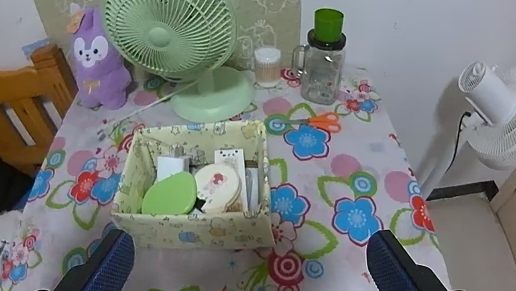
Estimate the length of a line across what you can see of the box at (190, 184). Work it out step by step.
Physical span ≈ 17.8 cm
Endpoints: (187, 124), (194, 248)
Apparent span = √((194 - 187)² + (248 - 124)²) = 124 px
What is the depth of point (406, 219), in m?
0.434
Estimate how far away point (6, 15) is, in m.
0.541
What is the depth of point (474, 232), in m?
1.123
